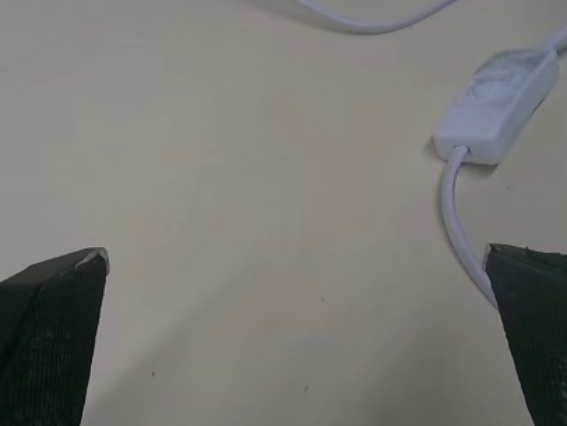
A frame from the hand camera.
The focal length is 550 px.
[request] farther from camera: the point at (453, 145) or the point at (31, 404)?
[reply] The point at (453, 145).
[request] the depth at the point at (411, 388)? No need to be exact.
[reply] 5 inches.
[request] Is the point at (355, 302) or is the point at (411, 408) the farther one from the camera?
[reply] The point at (355, 302).
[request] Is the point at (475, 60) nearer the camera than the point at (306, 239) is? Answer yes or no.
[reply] No.
